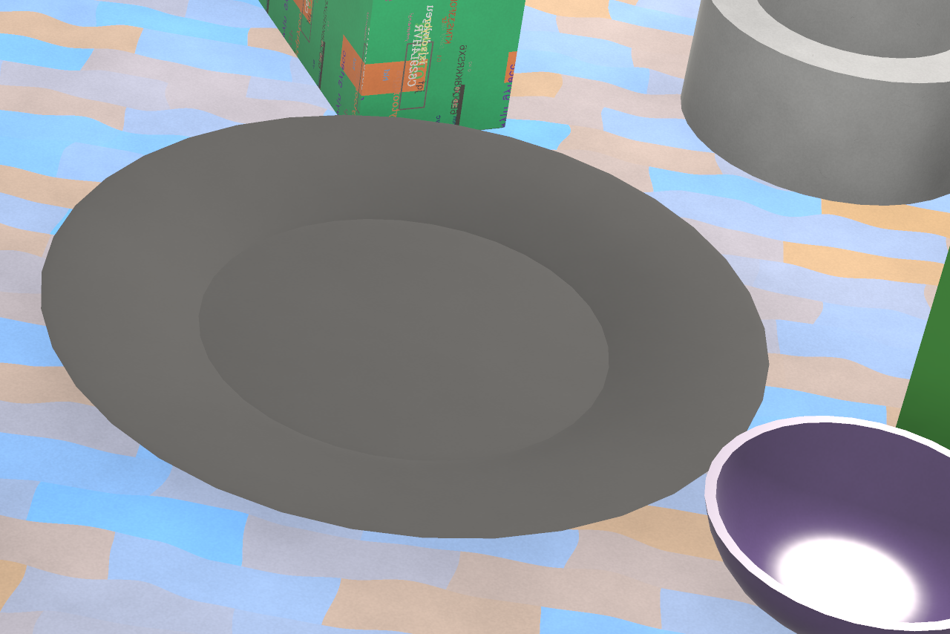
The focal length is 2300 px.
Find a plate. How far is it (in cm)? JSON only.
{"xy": [404, 327], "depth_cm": 68.4}
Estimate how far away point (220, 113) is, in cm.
77.9
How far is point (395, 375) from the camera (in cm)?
66.3
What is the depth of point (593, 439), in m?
0.643
